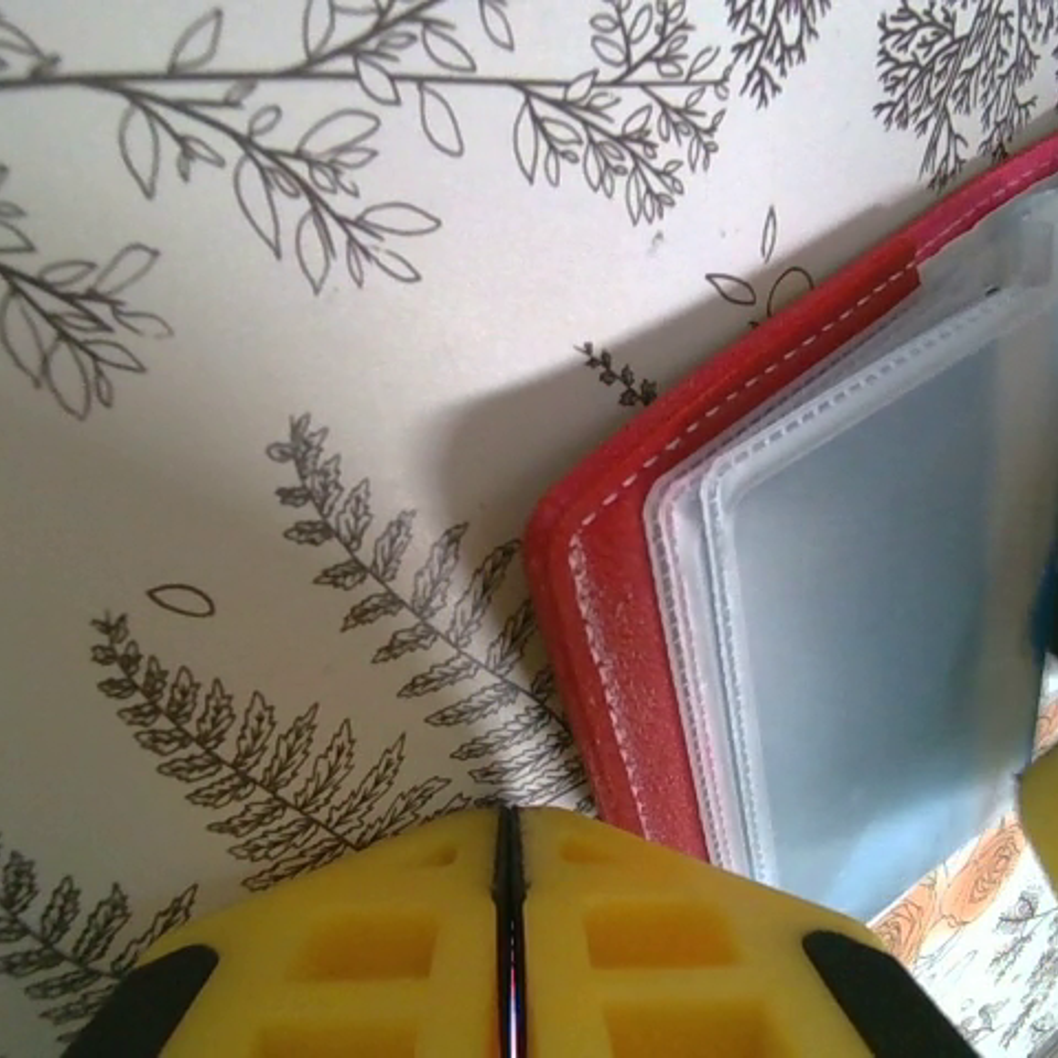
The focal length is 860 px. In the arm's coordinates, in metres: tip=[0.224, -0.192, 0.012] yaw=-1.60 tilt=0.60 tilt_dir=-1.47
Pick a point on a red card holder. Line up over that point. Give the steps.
Red card holder: at (585, 541)
Going straight down, the gripper lands at: (502, 837)
Error right in the image: about 0.004 m
Error up in the image: about 0.037 m
Image right, in the arm's axes = (cos(yaw), sin(yaw)) = (cos(-1.60), sin(-1.60)) = (-0.029, -1.000)
Image up, in the arm's axes = (-sin(yaw), cos(yaw)) = (1.000, -0.029)
Move = error right * image right + error up * image up = 0.004 * (-0.029, -1.000) + 0.037 * (1.000, -0.029) = (0.037, -0.005) m
Target = tip + move = (0.224, -0.192) + (0.037, -0.005) = (0.261, -0.197) m
Length of the move = sqrt(0.037^2 + (-0.005)^2) = 0.037 m
Lined up already (within 0.02 m)? 0.037 >= 0.02, so no
